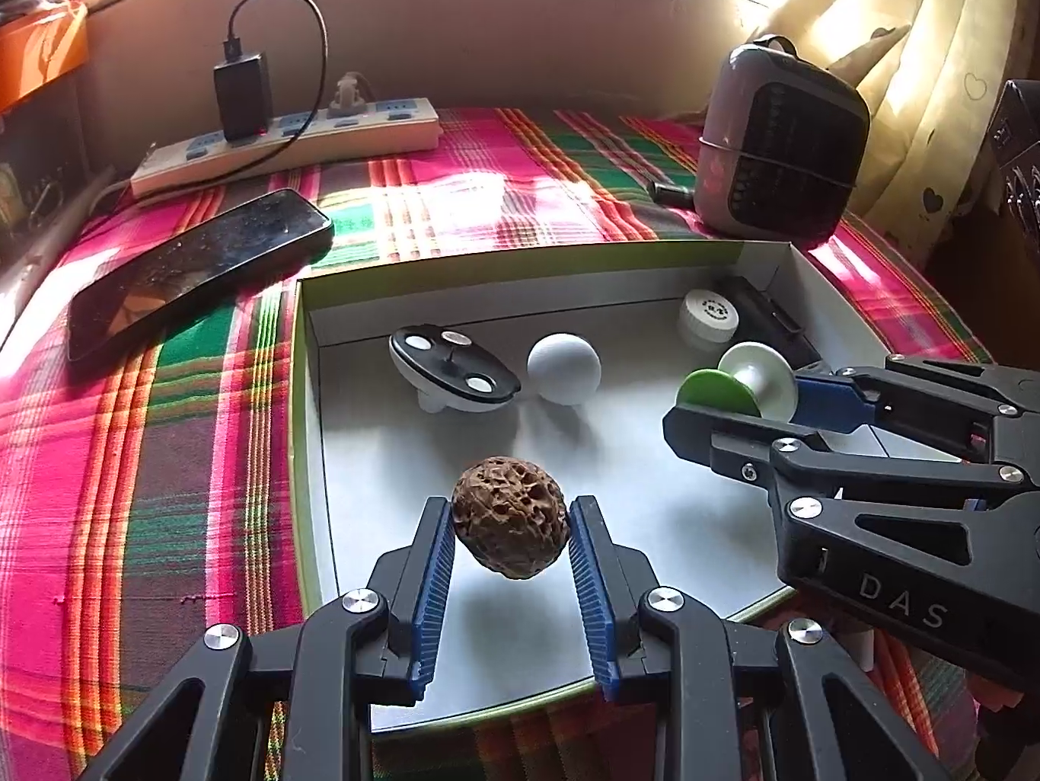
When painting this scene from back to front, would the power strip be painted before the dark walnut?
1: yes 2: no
1: yes
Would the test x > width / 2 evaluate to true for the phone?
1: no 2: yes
1: no
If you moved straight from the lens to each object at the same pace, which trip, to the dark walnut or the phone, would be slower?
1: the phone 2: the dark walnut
1: the phone
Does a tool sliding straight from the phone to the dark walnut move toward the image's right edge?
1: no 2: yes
2: yes
